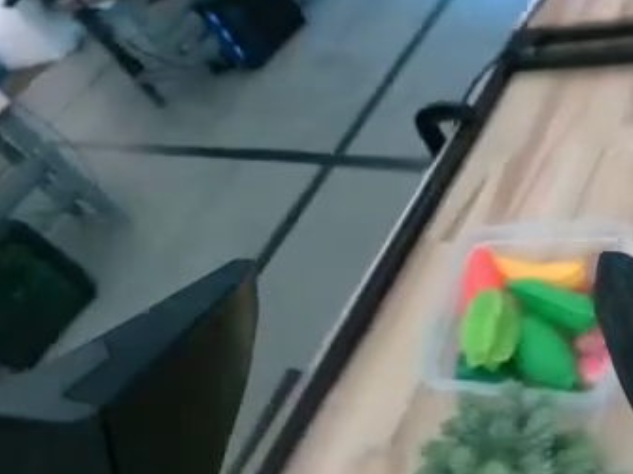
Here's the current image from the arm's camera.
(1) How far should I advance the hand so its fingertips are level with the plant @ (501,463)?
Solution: 183 mm.
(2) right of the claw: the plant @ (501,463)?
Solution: Yes.
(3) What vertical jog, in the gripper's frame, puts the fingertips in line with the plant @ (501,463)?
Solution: Down 226 mm.
